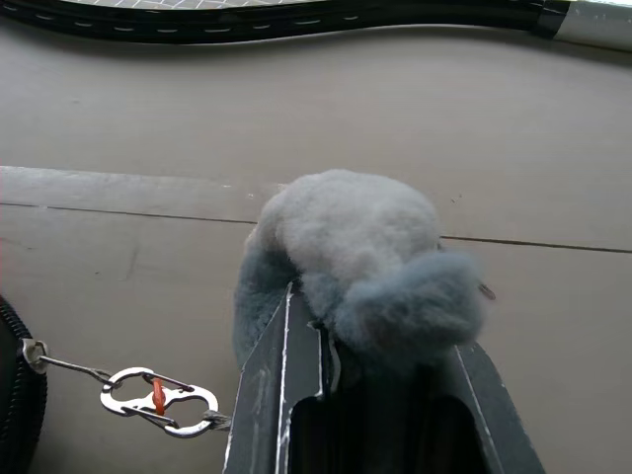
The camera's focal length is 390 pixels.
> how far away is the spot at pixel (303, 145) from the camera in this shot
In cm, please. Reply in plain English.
The camera is separated from the spot at pixel (303, 145) by 19.2 cm.
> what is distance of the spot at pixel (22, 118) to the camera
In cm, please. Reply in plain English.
The spot at pixel (22, 118) sits 19.3 cm from the camera.
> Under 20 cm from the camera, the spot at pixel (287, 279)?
yes
